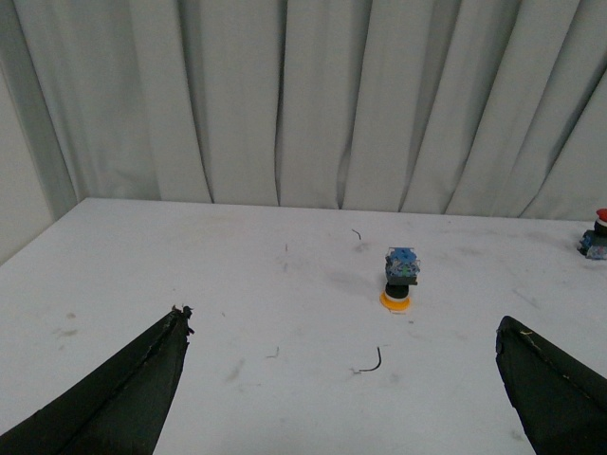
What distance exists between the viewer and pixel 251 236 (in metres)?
0.620

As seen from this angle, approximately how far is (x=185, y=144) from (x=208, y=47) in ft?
0.525

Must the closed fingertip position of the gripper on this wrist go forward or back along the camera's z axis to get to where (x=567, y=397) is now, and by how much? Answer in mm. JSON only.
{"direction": "back", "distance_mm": 26}

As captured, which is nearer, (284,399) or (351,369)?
(284,399)

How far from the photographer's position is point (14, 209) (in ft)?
1.828

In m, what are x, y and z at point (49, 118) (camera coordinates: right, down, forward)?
(-0.420, -0.188, 0.618)

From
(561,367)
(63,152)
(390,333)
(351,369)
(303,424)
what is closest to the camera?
(561,367)

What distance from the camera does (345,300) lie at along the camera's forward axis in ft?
1.629

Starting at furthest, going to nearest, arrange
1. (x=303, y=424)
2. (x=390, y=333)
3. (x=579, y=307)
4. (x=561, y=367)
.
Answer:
(x=579, y=307)
(x=390, y=333)
(x=303, y=424)
(x=561, y=367)

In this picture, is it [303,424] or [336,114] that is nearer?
[303,424]

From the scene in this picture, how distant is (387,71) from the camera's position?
0.552 m

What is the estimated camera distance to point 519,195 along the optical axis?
2.210 feet

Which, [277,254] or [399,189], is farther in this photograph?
[399,189]

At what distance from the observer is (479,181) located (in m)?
0.655

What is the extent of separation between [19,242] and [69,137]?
0.636ft

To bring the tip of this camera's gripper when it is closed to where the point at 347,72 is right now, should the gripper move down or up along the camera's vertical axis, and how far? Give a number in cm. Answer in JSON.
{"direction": "up", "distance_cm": 26.2}

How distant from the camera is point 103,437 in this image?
0.066 m

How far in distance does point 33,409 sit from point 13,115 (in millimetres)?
422

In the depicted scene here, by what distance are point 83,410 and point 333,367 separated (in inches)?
14.39

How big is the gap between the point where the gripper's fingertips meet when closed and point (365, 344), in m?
0.354

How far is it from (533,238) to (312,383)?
19.52 inches

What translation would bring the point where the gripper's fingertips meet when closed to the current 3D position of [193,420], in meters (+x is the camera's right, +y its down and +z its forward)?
(-0.110, 0.152, 0.245)

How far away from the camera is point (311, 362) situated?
0.410 m

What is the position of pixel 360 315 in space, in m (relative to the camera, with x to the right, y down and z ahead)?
(0.072, 0.103, 0.475)

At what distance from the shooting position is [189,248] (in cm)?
58.6

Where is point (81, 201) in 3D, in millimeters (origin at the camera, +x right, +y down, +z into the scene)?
(-421, -60, 710)

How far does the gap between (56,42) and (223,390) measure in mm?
554
